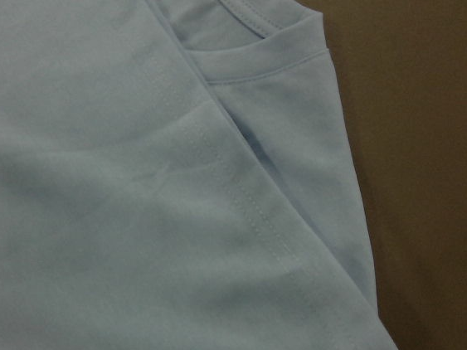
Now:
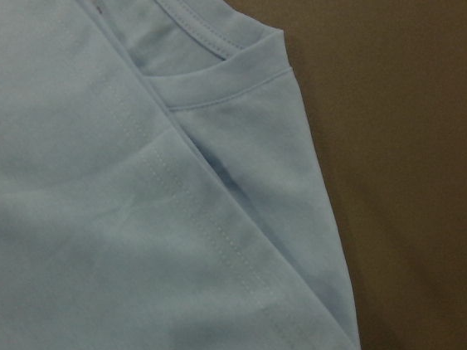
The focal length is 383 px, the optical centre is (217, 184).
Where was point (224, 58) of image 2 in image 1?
[263, 37]
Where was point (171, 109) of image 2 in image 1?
[210, 83]
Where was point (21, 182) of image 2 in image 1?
[64, 143]
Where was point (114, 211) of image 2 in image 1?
[151, 175]
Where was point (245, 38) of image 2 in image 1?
[284, 19]
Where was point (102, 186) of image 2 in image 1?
[141, 151]
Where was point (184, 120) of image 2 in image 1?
[222, 94]
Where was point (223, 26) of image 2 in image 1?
[264, 6]
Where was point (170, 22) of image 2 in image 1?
[213, 0]
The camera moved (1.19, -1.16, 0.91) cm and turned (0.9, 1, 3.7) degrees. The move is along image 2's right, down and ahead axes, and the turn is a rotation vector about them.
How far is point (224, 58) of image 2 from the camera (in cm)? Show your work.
Same point in image 1: (263, 37)
Lens distortion: small
Without the rotation = (263, 37) rotated by (-0.9, -1, -3.7) degrees = (247, 42)
Disparity in x = 247 - 224 = 23 px
Pixels from centre = 247 - 217 = 30 px
Depth = (focal length × move right - pixels from centre × move ahead) / disparity = (383 × 1.19 - 30 × 0.91) / 23 = (455.77 - 27.3) / 23 = 428.47 / 23 = 18.6 cm
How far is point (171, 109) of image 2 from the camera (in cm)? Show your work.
Same point in image 1: (210, 83)
Lens distortion: small
Without the rotation = (210, 83) rotated by (-0.9, -1, -3.7) degrees = (197, 90)
Disparity in x = 197 - 171 = 26 px
Pixels from centre = 197 - 217 = -20 px
Depth = (focal length × move right - pixels from centre × move ahead) / disparity = (383 × 1.19 - (-20) × 0.91) / 26 = (455.77 - (-18.2)) / 26 = 473.97 / 26 = 18.2 cm
